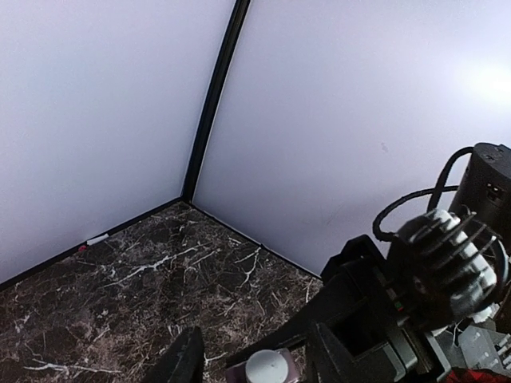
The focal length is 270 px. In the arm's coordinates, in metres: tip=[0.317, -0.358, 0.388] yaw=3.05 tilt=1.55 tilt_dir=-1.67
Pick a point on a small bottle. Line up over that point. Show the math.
Small bottle: pixel (268, 366)
Going straight down, the gripper lands at: (249, 348)
Gap right in the image ≈ 0.008 m
Gap up in the image ≈ -0.008 m
Image right, in the arm's axes = (cos(yaw), sin(yaw)) = (cos(3.05), sin(3.05)) = (-0.996, 0.091)
Image up, in the arm's axes = (-sin(yaw), cos(yaw)) = (-0.091, -0.996)
Move = gap right * image right + gap up * image up = 0.008 * (-0.996, 0.091) + (-0.008) * (-0.091, -0.996) = (-0.007, 0.009) m
New position = tip + move = (0.317, -0.358) + (-0.007, 0.009) = (0.310, -0.349) m
Distance to move = sqrt((-0.007)^2 + 0.009^2) = 0.011 m
Lined up to begin with (within 0.02 m)? 0.011 < 0.02, so yes
